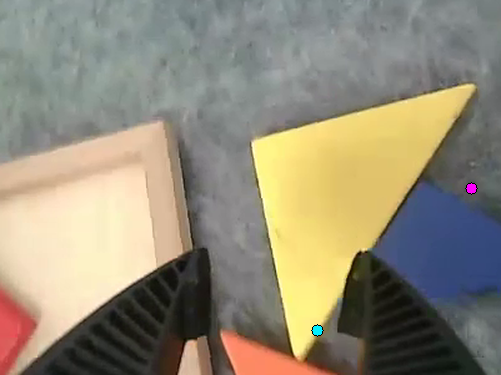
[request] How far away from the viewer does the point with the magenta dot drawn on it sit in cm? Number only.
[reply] 17.0
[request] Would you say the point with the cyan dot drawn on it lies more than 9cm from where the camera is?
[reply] yes
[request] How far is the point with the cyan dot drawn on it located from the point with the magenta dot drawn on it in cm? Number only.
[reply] 6.2
